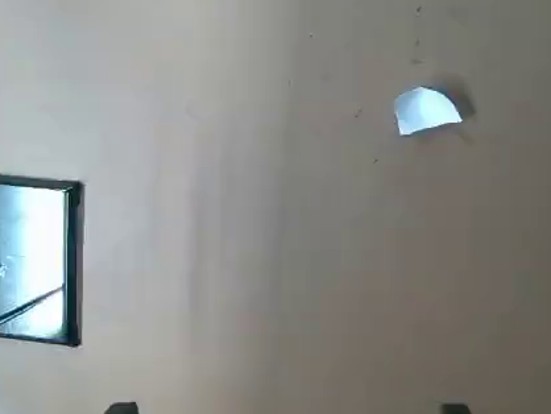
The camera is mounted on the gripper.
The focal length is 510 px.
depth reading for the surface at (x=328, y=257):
60.6 centimetres.
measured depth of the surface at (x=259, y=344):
63.2 centimetres.
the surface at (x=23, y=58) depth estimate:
62.2 centimetres.
